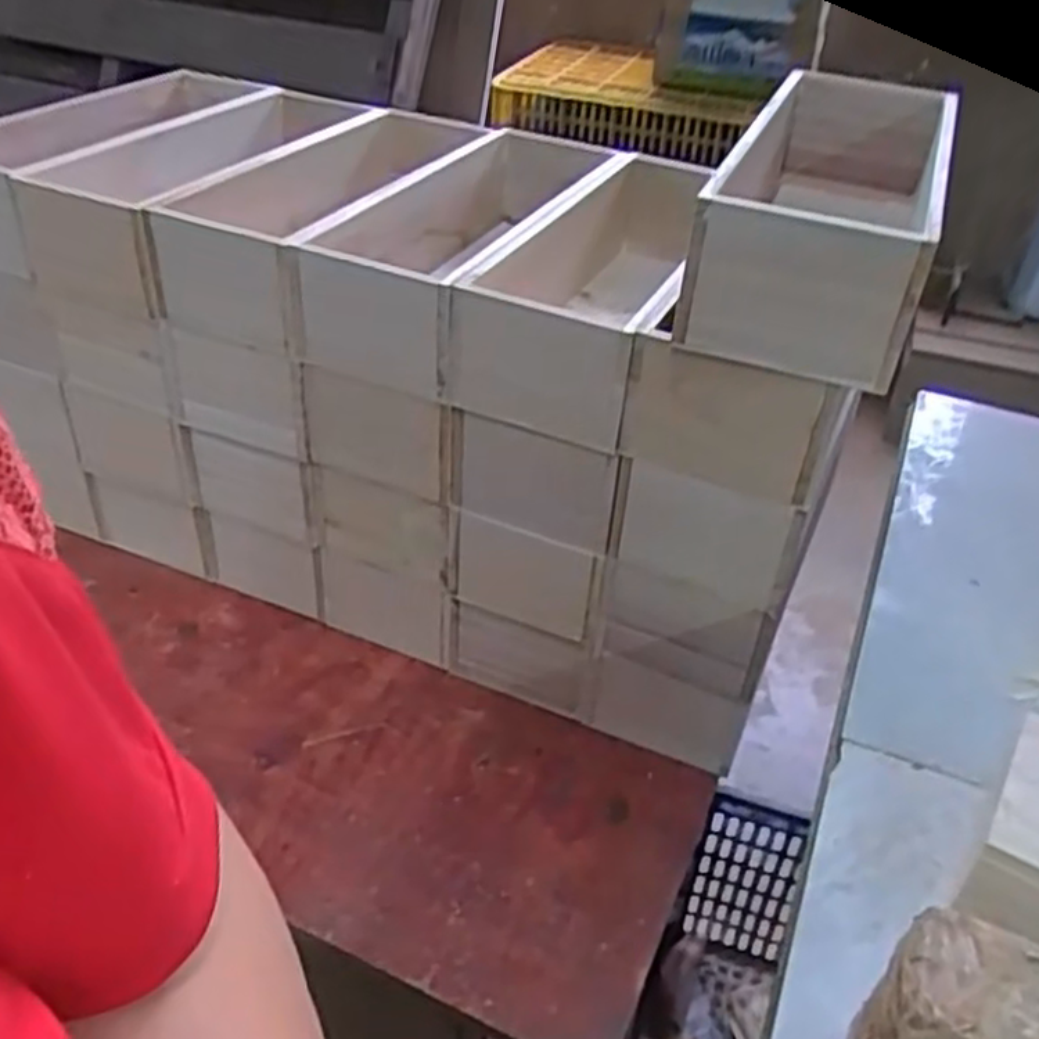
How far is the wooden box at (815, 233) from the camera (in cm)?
66.1
